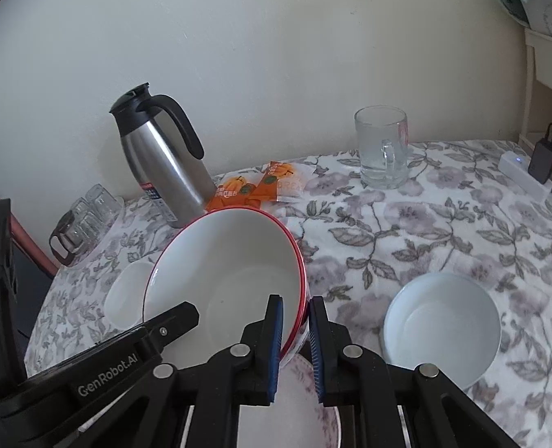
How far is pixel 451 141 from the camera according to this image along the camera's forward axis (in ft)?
1.328

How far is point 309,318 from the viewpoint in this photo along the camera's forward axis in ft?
0.361

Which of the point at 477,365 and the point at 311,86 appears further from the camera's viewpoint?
the point at 311,86

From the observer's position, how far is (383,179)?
35.8 centimetres

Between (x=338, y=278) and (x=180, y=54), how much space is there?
50.2 cm

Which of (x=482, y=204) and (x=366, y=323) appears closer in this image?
(x=366, y=323)

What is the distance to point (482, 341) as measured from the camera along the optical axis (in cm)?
14.7

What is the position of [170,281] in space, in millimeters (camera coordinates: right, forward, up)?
(-75, 163, -40)

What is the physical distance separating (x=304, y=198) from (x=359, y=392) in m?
0.354

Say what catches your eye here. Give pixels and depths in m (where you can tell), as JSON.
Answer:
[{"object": "floral tablecloth", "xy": [430, 227], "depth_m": 0.292}, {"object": "glass mug", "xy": [381, 149]}, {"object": "floral plate", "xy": [288, 430], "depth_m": 0.167}, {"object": "round white bowl", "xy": [442, 328], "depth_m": 0.184}]

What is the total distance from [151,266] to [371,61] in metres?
0.509

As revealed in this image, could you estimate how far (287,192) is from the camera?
0.393m

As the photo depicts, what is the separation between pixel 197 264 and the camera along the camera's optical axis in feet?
0.584

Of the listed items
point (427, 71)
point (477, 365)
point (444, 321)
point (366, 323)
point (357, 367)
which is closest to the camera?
point (357, 367)

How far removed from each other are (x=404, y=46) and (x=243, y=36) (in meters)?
0.298

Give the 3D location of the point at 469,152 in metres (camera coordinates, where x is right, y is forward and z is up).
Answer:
(0.371, 0.367, 0.146)

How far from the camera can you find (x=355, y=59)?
1.231 ft

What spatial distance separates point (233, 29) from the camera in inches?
14.09
